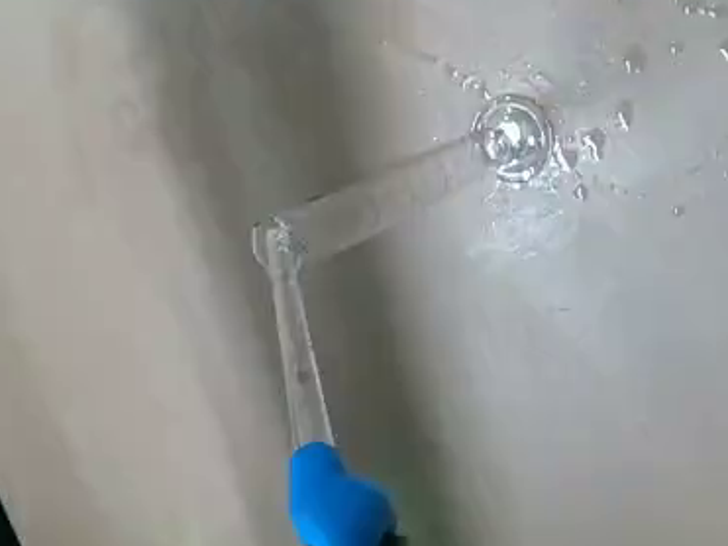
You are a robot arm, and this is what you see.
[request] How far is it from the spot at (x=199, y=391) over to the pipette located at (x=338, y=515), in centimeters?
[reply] 77.5 cm
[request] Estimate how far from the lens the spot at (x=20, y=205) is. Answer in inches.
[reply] 38.9 in
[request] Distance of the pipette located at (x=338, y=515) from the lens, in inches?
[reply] 5.4 in
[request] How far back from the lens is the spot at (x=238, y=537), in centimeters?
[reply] 94.8 cm
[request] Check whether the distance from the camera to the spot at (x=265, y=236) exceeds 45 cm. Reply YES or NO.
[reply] NO
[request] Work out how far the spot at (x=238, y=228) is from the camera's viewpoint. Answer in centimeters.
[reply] 74.1 cm
